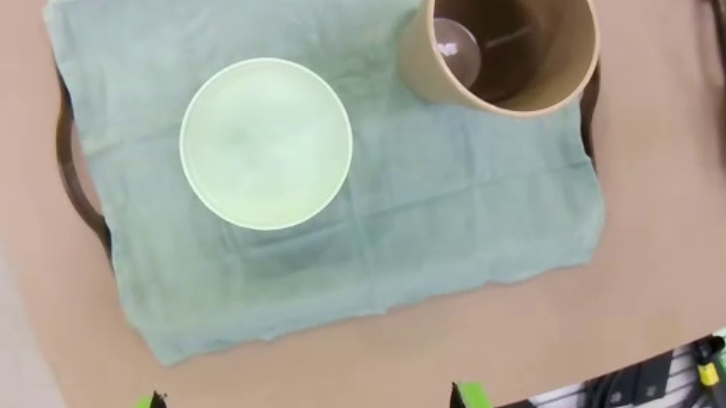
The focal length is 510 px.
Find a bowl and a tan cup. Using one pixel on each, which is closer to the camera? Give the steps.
Bowl: at (266, 135), depth ≈ 35.3 cm
Tan cup: at (519, 9), depth ≈ 27.4 cm
Compare the depths: 27.4 < 35.3
Answer: tan cup
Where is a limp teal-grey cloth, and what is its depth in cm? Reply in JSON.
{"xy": [460, 199], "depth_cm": 39.1}
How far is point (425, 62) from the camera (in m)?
0.25
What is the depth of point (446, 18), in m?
0.35
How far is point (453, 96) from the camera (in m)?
0.25
